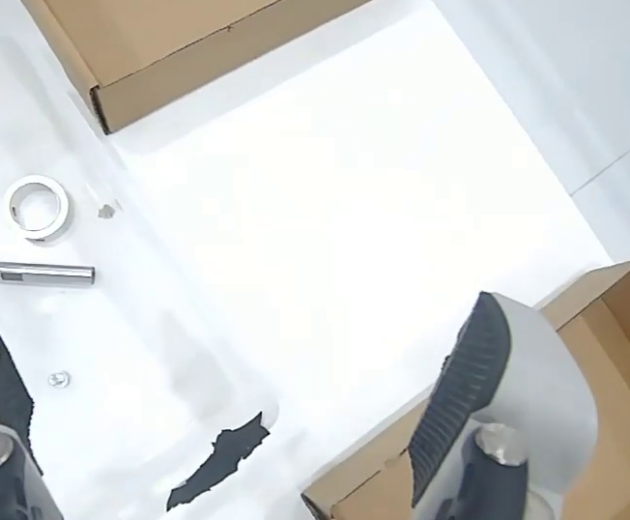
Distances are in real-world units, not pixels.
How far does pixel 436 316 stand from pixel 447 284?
0.099 ft

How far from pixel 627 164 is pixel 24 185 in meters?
1.471

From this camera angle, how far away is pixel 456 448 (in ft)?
0.275

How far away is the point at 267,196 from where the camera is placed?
38.8 cm

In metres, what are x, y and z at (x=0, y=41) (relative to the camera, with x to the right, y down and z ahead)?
(-0.265, -0.184, 0.359)

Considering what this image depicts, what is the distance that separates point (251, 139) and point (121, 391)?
9.05 inches

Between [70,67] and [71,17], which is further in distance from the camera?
[71,17]

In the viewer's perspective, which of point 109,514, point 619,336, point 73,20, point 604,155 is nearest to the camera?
point 109,514

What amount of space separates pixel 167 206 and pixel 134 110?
0.264 ft

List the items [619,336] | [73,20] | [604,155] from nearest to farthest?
[73,20] → [619,336] → [604,155]

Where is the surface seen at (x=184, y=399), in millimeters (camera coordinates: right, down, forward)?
(-102, 113, 338)

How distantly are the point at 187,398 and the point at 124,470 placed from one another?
0.222 feet

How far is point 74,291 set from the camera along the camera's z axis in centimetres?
33.3

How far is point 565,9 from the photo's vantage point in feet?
4.551

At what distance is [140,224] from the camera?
0.356 m

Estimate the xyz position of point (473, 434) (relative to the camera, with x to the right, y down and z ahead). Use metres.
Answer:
(0.027, 0.032, 0.083)

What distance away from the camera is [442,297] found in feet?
1.341

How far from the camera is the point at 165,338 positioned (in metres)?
0.344

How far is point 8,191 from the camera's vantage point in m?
0.326

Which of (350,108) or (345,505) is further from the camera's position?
(350,108)

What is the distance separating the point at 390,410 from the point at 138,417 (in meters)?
0.198

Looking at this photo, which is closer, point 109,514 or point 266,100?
point 109,514

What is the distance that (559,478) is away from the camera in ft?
0.284
